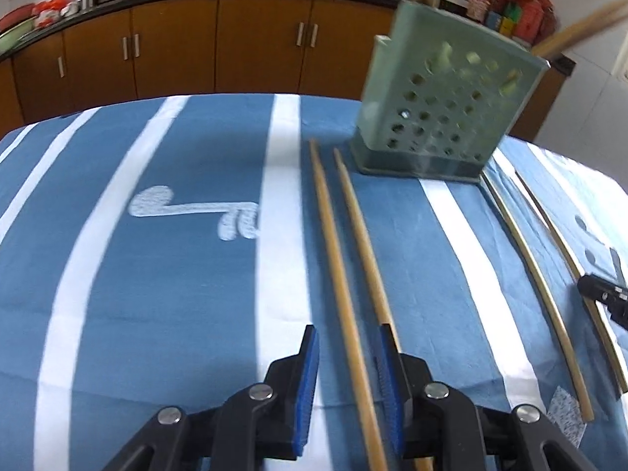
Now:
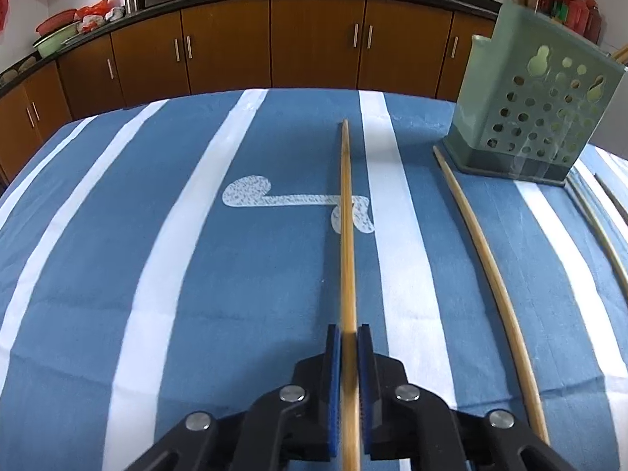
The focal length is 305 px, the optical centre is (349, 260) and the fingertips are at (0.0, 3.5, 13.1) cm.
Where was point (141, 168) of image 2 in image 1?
[68, 178]
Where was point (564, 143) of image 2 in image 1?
[474, 140]
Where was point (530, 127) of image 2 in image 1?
[433, 125]
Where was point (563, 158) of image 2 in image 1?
[475, 155]
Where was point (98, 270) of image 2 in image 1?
[27, 278]
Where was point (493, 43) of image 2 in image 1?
[392, 41]
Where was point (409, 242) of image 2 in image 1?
[292, 246]
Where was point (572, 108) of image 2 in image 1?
[481, 105]
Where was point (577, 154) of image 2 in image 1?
[491, 151]
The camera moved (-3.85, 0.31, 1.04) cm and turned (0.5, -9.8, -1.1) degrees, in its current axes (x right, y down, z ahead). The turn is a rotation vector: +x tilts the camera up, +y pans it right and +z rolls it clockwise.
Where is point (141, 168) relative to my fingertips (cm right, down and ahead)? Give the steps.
Same point in image 1: (68, 178)
Lens distortion: too large to triangulate
Depth by eye ≈ 20.4 cm
Right of the camera ≈ -17.4 cm
Down from the camera ≈ -7.7 cm
From the fingertips = (right, down, depth) - fingertips = (-17.4, -7.7, 20.4) - (0.0, 3.5, 13.1) = (-17.4, -11.2, 7.3) cm
Between the fingers? no
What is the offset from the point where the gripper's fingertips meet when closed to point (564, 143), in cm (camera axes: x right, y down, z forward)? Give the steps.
Same point in image 1: (474, 140)
Lens distortion: too large to triangulate
Depth by eye ≈ 20.4 cm
Right of the camera ≈ 18.9 cm
Down from the camera ≈ -10.3 cm
From the fingertips = (right, down, depth) - fingertips = (18.9, -10.3, 20.4) - (0.0, 3.5, 13.1) = (18.9, -13.8, 7.3) cm
Between the fingers? no
